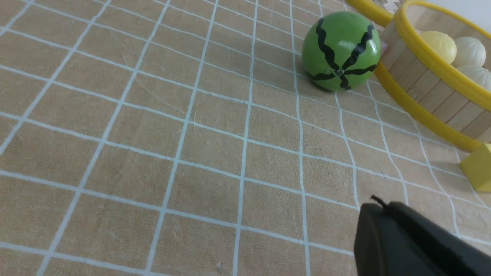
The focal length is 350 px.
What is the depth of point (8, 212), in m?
0.180
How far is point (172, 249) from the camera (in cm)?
19.8
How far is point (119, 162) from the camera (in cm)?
22.2
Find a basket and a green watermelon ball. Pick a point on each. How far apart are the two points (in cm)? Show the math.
Basket: pixel (444, 100), depth ≈ 37.4 cm
Green watermelon ball: pixel (341, 51), depth ≈ 31.8 cm
Difference across the image ≈ 13.0 cm
Depth difference = 37.4 - 31.8 = 5.6 cm
Total distance = √(difference across the image² + depth difference²) = √(13.0² + 5.6²) = 14.2 cm
